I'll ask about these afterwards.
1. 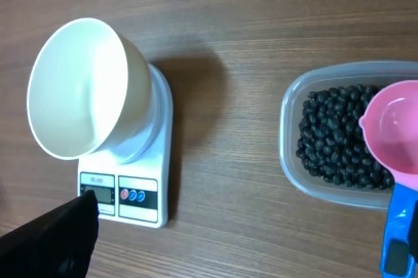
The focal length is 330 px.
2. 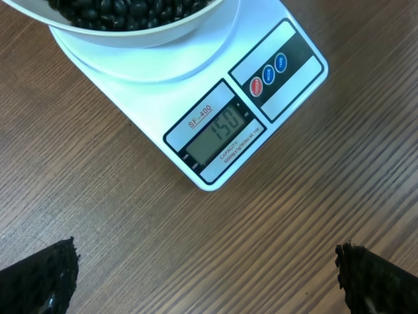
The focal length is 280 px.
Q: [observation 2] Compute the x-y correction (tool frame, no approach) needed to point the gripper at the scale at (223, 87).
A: 0.7 cm right / 2.4 cm up
